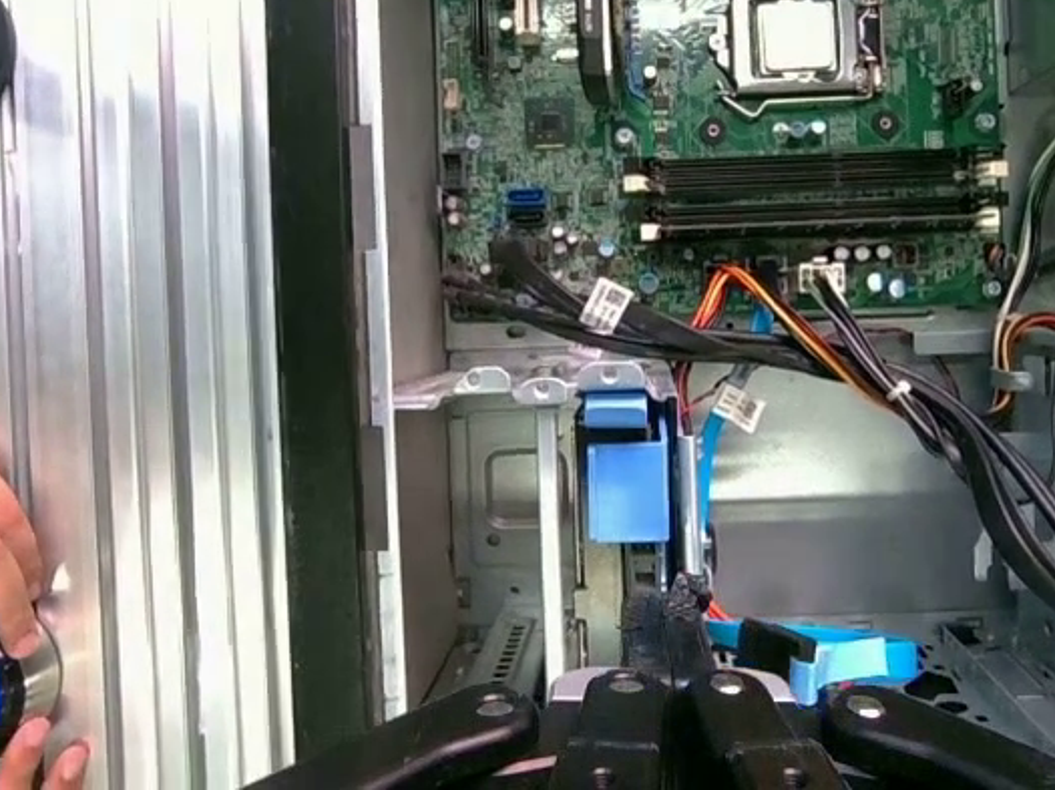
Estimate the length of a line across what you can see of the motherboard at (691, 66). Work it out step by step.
True span: about 24.3 cm
Edges: (441, 73), (995, 59)
Span in the image = sqrt((995 - 441)^2 + (73 - 59)^2) = 554 px
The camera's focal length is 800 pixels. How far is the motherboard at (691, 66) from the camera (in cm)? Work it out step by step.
Distance from the camera = focal length * true span / span in the image = 800 * 24.3 / 554 = 35.1 cm
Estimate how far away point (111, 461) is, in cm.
37.4
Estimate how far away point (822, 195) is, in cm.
34.2
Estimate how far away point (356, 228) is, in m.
0.20
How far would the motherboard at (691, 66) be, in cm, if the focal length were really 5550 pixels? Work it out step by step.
Distance from the camera = focal length * true span / span in the image = 5550 * 24.3 / 554 = 243.4 cm
